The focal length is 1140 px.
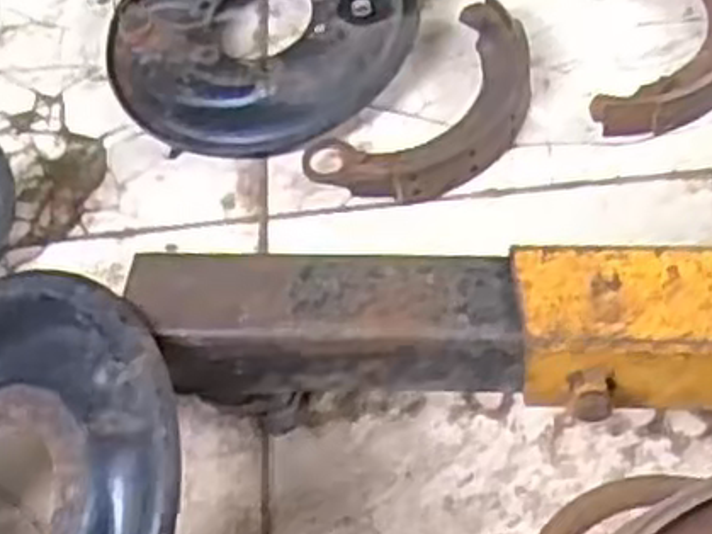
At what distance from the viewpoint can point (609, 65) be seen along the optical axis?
0.960 metres

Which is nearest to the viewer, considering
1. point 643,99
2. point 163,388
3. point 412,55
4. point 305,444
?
point 163,388

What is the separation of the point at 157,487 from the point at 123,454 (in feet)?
0.154

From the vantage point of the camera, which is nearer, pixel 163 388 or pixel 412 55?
pixel 163 388

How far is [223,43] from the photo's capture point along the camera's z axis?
1.015 m

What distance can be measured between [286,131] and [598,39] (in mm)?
284

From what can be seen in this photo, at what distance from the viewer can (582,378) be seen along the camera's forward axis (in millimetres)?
638

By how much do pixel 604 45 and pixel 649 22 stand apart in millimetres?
45

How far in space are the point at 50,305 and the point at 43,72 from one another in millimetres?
386

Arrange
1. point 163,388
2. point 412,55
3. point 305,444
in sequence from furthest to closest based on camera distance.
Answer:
point 412,55 > point 305,444 > point 163,388

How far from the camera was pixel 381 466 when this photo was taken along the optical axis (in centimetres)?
77.6

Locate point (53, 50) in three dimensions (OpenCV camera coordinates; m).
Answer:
(-0.267, -0.192, 1.036)

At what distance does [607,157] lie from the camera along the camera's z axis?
0.909m

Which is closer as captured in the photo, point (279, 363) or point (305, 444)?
point (279, 363)

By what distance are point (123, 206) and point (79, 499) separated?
0.325 meters

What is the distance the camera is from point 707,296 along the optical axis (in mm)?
626

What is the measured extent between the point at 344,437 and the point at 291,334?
0.538 feet

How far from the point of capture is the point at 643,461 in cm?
75.4

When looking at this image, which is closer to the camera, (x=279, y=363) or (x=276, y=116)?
(x=279, y=363)

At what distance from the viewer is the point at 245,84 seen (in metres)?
0.946

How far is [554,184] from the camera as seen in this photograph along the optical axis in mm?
899

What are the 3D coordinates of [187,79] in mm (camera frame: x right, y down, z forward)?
(-140, -157, 966)

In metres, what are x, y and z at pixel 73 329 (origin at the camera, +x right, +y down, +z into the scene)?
(-0.165, 0.036, 0.687)
